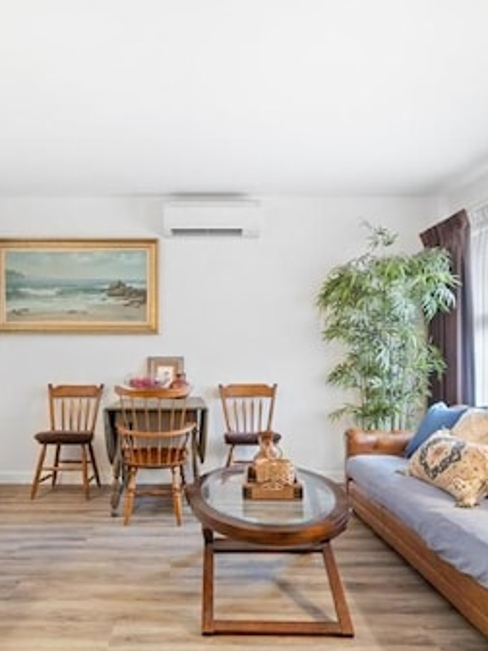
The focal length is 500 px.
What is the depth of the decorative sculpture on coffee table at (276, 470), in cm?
239.4
